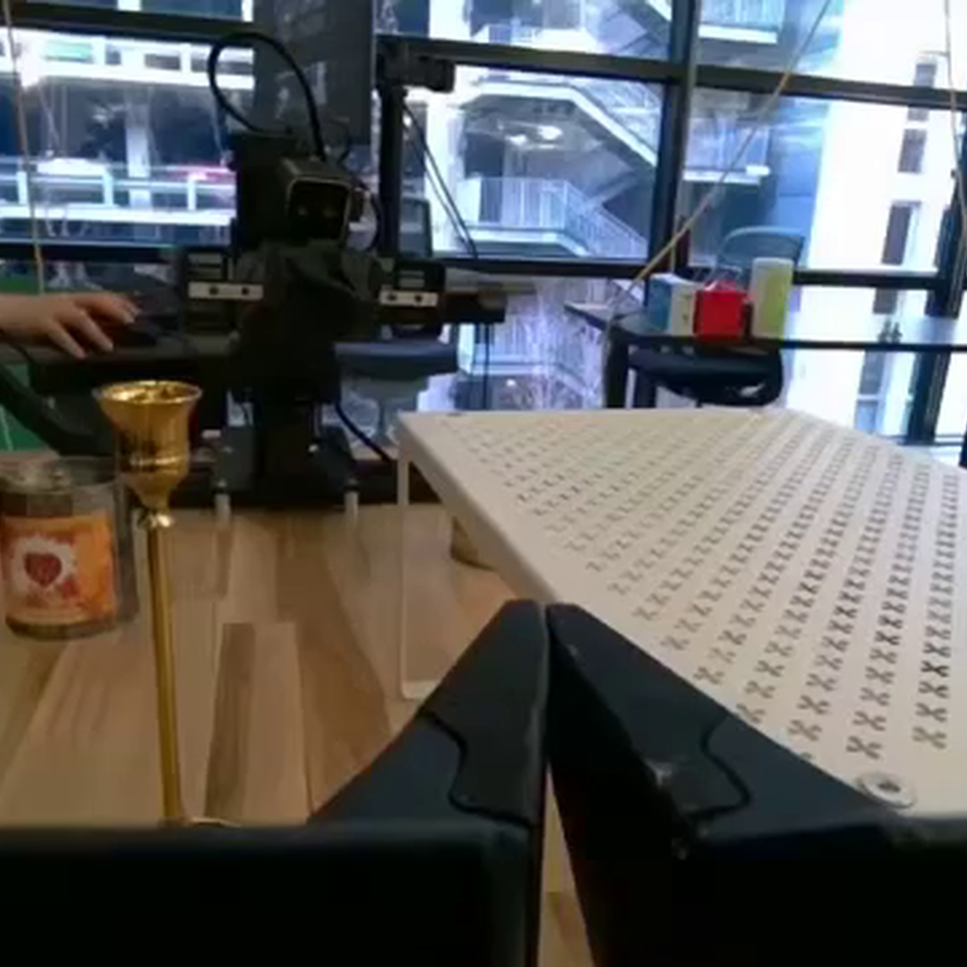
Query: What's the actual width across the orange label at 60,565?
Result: Roughly 0.060m.
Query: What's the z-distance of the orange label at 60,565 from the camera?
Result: Roughly 0.496m.
